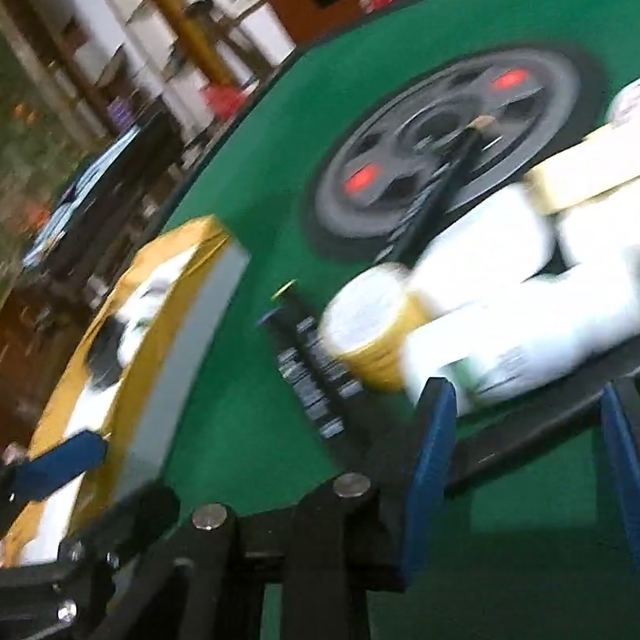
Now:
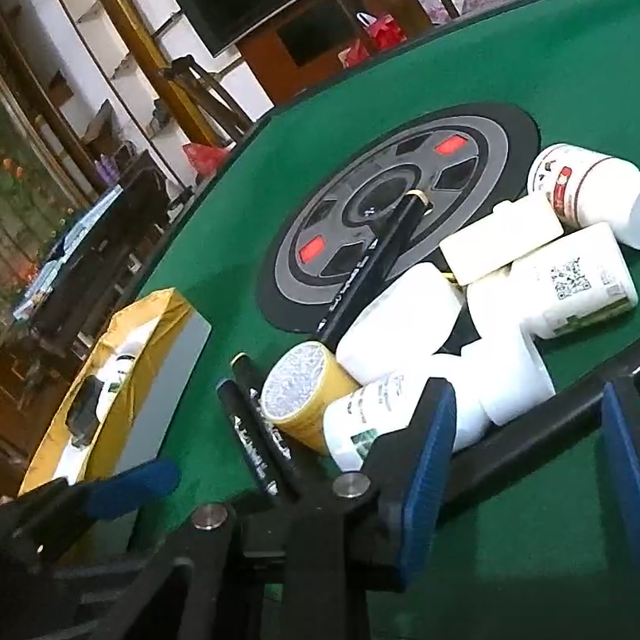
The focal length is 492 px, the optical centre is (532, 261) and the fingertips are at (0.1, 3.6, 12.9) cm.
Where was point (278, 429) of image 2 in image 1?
[344, 361]
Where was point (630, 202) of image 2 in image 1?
out of view
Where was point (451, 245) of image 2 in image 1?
[544, 171]
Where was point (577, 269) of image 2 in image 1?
out of view
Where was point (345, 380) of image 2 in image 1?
[419, 310]
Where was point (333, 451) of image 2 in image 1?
[408, 387]
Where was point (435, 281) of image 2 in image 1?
[518, 210]
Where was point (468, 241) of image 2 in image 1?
[562, 167]
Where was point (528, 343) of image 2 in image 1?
[632, 270]
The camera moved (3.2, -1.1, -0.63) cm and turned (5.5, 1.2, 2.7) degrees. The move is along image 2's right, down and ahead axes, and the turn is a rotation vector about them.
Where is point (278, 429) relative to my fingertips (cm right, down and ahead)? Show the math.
In image 1: (344, 361)
Lens distortion: too large to triangulate
Depth by eye ≈ 18.5 cm
Right of the camera ≈ -11.1 cm
Down from the camera ≈ 7.3 cm
Offset = (right, down, depth) - fingertips = (-11.1, 7.3, 18.5) - (0.1, 3.6, 12.9) = (-11.2, 3.7, 5.6) cm
Would the fingertips close on that exact spot? no
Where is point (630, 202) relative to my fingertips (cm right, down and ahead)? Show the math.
In image 1: out of view, so can't triangulate
Depth by eye ≈ 19.0 cm
Right of the camera = (x - centre x) * depth / focal length = (630 - 532) * 19.0 / 492 = 3.8 cm
Down from the camera = (y - centre y) * depth / focal length = (202 - 261) * 19.0 / 492 = -2.3 cm
Offset = (right, down, depth) - fingertips = (3.8, -2.3, 19.0) - (0.1, 3.6, 12.9) = (3.7, -5.9, 6.1) cm
Would the fingertips close on that exact spot? no
